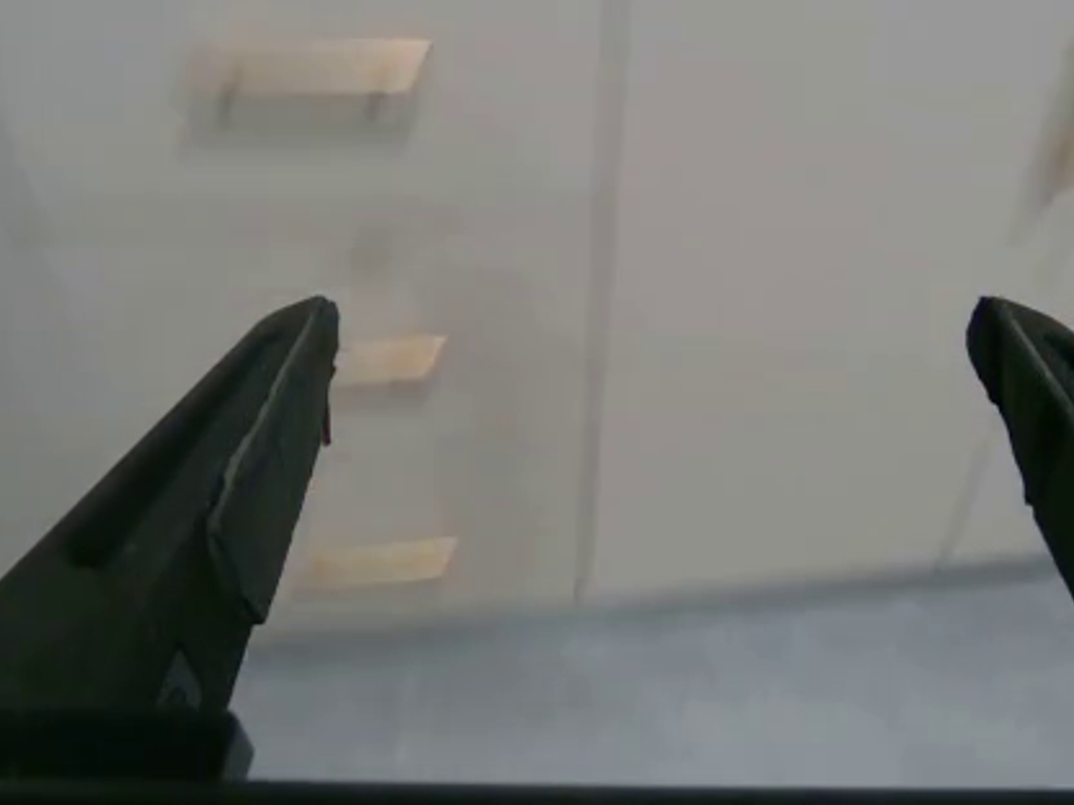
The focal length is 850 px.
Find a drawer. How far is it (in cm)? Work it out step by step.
Location: (406, 210)
Edge pixels: (31, 244), (586, 269)
Apparent span = √((586 − 31)² + (269 − 244)²) = 556 px
Physical span ≈ 39.5 cm
Depth = focal length × physical span ÷ apparent span = 850 × 39.5 ÷ 556 = 60.4 cm
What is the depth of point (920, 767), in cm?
87.0
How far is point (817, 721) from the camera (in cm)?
90.4
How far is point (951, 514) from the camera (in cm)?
95.6
